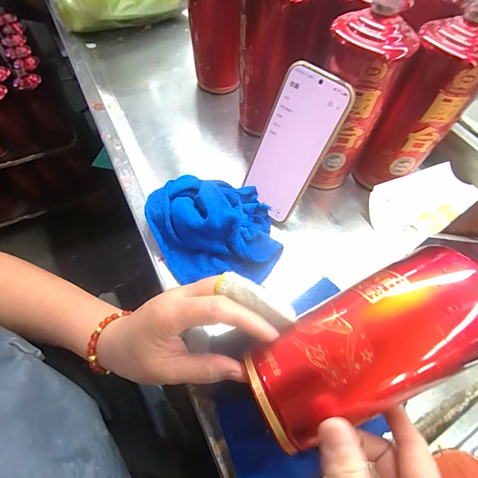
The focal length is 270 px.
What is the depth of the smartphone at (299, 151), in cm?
30.2
